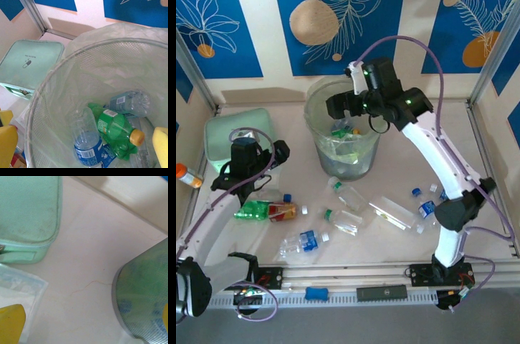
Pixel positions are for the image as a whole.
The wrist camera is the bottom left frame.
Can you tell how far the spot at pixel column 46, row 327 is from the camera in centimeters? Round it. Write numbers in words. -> Twenty-five centimetres
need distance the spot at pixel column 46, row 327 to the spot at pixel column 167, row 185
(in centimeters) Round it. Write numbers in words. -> Fifty-one centimetres
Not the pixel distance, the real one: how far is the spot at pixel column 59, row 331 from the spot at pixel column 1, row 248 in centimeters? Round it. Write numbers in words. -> Seventeen centimetres
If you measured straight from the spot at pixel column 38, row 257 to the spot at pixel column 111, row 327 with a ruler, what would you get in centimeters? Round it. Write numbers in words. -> Twenty-one centimetres
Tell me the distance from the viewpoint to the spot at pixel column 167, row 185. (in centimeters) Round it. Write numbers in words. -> Forty-two centimetres
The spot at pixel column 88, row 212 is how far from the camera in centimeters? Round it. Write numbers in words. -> Thirty-nine centimetres
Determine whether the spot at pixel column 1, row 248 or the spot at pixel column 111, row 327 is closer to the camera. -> The spot at pixel column 1, row 248
